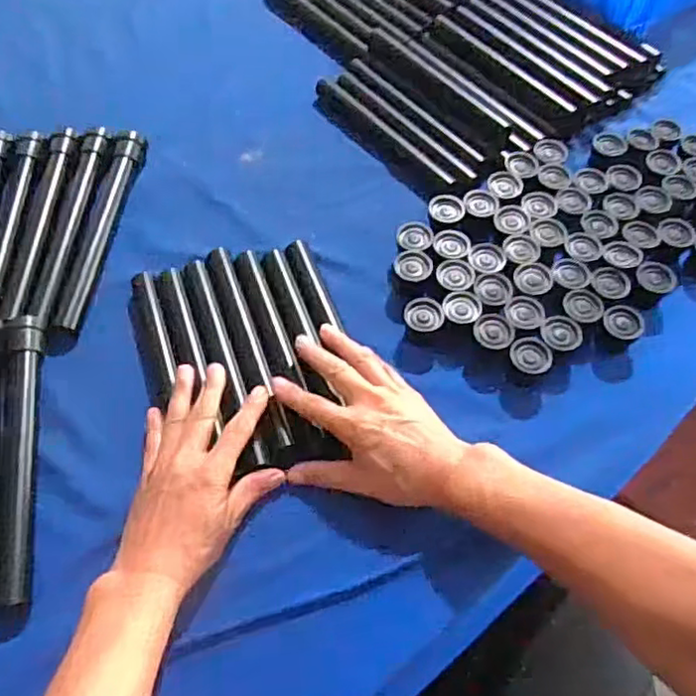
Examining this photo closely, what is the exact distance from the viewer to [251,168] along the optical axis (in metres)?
0.721

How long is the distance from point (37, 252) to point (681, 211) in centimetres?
63.3

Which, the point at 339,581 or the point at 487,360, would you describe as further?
the point at 487,360

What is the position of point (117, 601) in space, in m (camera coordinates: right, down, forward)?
(-0.149, 0.163, 0.424)

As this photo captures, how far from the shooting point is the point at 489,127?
70.0 centimetres

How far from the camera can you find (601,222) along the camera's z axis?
2.091ft

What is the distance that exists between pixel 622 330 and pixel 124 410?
440mm

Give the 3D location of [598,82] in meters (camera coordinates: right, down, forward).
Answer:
(0.277, -0.294, 0.723)

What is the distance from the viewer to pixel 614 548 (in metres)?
0.403

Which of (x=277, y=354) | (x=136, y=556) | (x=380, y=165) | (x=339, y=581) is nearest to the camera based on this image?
(x=136, y=556)

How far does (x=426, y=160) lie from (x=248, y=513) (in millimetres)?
408

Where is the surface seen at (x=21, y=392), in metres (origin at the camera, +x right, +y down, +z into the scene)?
(-0.279, 0.038, 0.557)

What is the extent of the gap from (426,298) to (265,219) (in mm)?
201

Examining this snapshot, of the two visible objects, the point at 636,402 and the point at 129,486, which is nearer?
the point at 129,486

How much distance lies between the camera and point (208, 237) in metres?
0.668

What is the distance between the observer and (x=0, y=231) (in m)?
0.643

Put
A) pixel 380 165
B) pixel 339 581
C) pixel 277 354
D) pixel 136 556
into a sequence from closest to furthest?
pixel 136 556, pixel 339 581, pixel 277 354, pixel 380 165

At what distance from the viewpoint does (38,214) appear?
658mm

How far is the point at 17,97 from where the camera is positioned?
0.762m

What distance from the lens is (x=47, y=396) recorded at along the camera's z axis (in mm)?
560

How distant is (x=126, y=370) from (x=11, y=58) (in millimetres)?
484

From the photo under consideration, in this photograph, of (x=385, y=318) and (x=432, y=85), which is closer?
(x=385, y=318)

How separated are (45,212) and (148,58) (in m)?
0.290
